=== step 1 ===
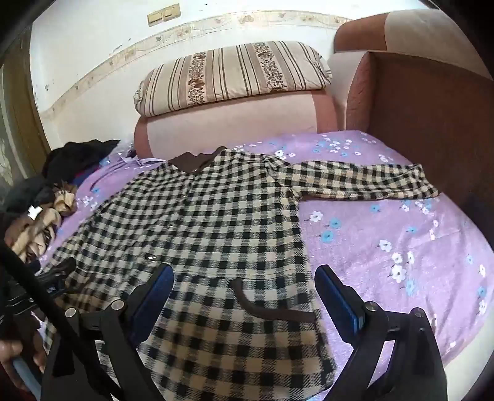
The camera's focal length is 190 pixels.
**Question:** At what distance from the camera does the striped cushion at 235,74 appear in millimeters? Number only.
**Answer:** 532

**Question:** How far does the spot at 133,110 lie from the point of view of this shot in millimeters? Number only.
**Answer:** 772

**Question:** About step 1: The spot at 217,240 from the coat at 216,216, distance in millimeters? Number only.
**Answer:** 60

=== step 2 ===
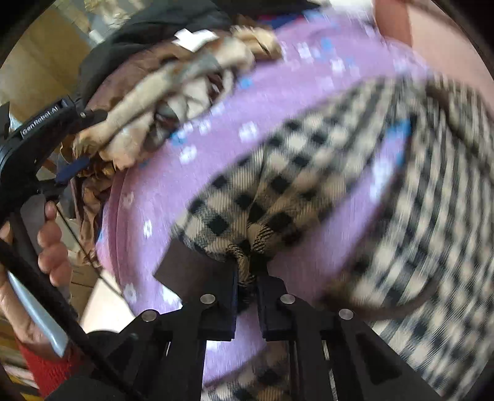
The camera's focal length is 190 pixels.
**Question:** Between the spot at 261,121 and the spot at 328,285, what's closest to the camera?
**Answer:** spot at 328,285

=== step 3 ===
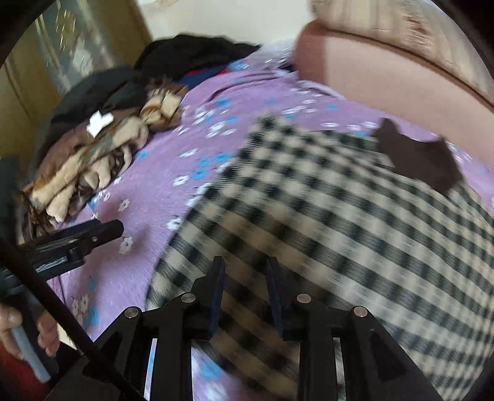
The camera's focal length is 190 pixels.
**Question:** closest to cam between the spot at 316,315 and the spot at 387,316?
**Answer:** spot at 316,315

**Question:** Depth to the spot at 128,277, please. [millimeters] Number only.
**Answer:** 191

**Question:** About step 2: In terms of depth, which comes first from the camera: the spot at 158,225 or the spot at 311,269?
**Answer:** spot at 311,269

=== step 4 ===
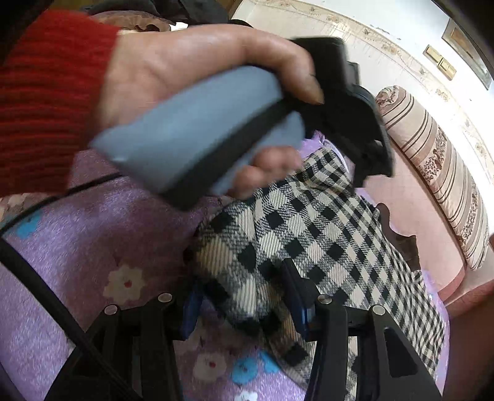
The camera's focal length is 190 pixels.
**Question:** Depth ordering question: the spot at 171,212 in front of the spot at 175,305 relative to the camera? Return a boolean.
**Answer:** False

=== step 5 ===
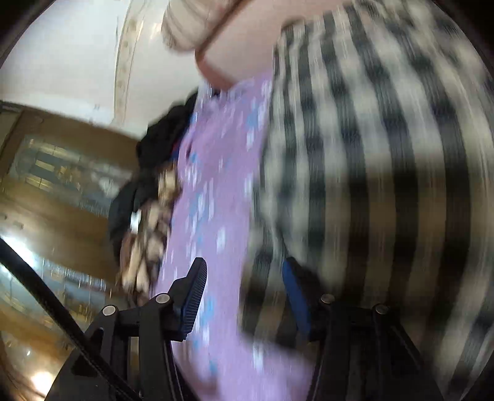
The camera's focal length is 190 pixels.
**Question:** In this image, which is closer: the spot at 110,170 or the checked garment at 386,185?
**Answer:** checked garment at 386,185

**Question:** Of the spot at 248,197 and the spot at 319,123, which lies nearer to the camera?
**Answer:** spot at 319,123

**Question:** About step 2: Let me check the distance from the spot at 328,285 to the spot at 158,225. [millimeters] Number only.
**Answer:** 151

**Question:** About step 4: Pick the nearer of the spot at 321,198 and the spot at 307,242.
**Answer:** spot at 307,242

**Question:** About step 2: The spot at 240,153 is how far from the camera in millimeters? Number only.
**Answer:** 163

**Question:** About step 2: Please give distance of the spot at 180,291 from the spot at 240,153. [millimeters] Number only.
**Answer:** 124

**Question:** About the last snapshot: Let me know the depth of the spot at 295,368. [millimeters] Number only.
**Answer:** 104

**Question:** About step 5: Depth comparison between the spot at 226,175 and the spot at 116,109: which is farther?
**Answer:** spot at 116,109

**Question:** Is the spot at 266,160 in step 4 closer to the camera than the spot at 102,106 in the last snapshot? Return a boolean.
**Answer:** True

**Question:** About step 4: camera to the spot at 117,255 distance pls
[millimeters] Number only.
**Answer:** 93

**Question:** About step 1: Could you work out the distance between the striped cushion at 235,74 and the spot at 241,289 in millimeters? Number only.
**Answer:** 653

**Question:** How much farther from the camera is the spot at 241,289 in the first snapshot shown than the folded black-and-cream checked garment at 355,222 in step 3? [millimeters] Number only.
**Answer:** 77

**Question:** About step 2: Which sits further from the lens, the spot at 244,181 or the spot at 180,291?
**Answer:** spot at 244,181

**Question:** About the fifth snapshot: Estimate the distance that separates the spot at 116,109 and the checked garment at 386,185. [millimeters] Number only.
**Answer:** 1452

